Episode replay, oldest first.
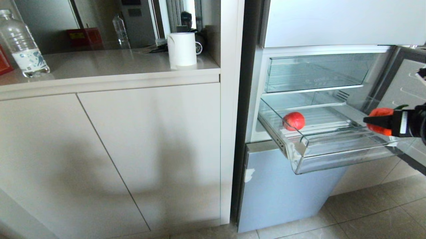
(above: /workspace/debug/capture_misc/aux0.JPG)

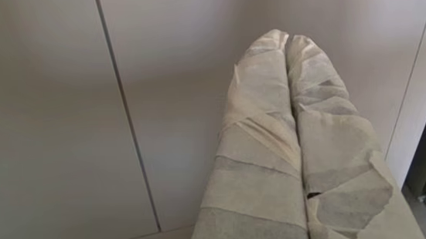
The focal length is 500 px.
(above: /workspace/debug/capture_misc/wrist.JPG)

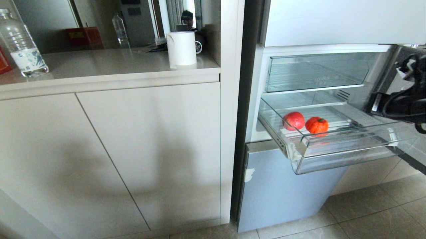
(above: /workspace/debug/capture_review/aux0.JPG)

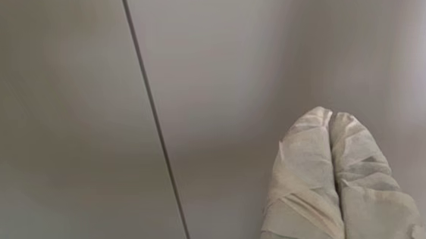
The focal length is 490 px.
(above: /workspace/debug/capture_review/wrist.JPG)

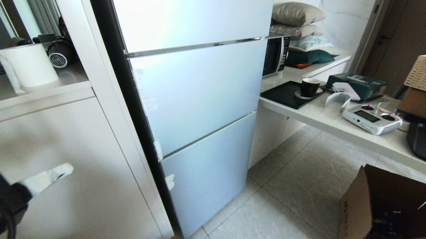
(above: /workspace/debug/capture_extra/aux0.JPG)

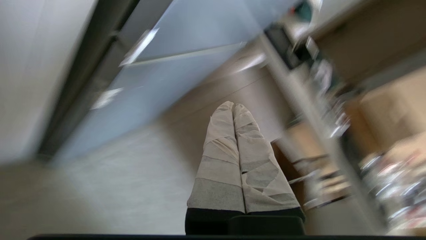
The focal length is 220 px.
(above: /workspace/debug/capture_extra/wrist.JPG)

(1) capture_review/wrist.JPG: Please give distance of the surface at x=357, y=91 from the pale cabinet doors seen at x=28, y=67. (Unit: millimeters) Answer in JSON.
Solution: {"result_mm": 406}
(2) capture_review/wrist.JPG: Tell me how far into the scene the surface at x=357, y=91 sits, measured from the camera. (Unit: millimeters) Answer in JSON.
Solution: {"result_mm": 670}
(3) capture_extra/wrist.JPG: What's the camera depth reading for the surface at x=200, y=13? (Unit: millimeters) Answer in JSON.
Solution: {"result_mm": 440}
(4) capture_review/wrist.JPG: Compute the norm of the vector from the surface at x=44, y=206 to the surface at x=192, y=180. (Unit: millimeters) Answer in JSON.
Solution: {"result_mm": 201}
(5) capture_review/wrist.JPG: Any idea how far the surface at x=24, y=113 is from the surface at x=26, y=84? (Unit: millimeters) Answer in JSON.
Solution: {"result_mm": 40}
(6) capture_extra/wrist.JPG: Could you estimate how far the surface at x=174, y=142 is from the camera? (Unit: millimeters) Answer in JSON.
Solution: {"result_mm": 1466}
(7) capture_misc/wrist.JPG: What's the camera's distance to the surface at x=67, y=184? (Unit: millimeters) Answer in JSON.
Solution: {"result_mm": 820}
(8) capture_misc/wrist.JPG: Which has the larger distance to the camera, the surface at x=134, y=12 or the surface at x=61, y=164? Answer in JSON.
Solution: {"result": "surface at x=61, y=164"}
